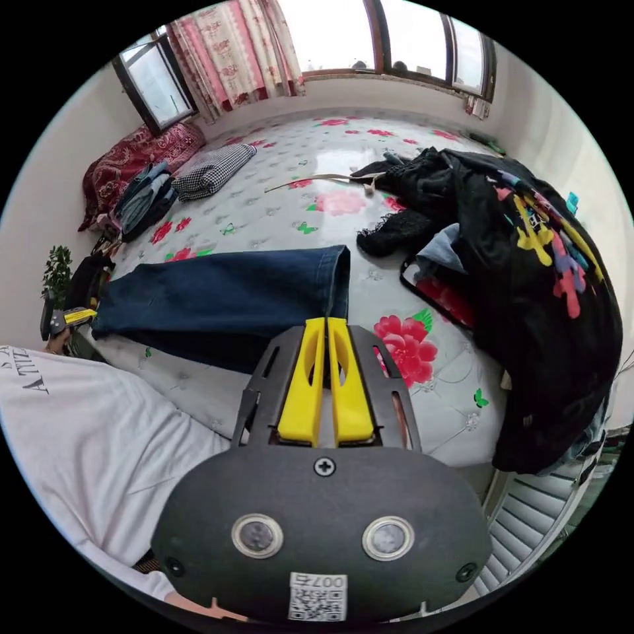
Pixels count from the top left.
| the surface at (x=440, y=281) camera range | 369 millimeters. |
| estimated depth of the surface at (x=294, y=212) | 507 millimeters. |
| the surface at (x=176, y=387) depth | 365 millimeters. |
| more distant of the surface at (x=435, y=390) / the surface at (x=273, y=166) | The surface at (x=273, y=166). |
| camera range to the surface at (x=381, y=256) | 410 millimeters. |
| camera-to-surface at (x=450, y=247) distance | 303 millimeters. |
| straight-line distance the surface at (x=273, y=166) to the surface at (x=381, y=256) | 710 millimeters. |
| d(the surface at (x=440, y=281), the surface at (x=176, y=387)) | 689 millimeters. |
